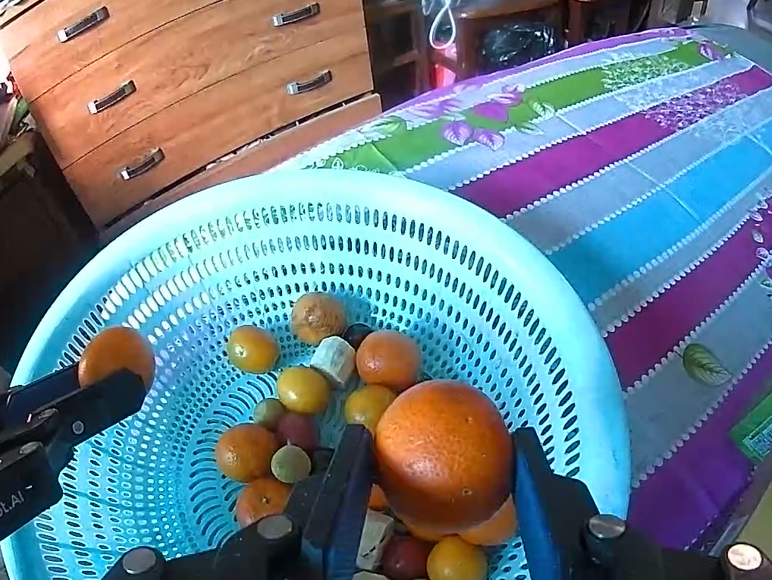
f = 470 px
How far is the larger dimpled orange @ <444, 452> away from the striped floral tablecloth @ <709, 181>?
51.4 centimeters

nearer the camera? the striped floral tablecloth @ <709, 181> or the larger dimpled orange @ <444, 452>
the larger dimpled orange

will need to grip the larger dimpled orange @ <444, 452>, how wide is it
3.4 centimeters

